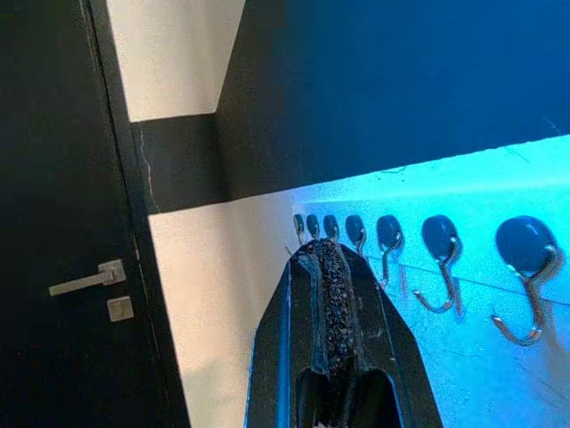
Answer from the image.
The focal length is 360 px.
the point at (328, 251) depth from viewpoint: 9.5 cm
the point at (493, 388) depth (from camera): 14.6 cm
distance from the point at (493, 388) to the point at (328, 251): 10.9 cm
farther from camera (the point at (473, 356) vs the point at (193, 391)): the point at (193, 391)
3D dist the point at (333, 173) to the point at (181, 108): 72.5 cm
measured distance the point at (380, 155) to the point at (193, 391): 88.6 cm
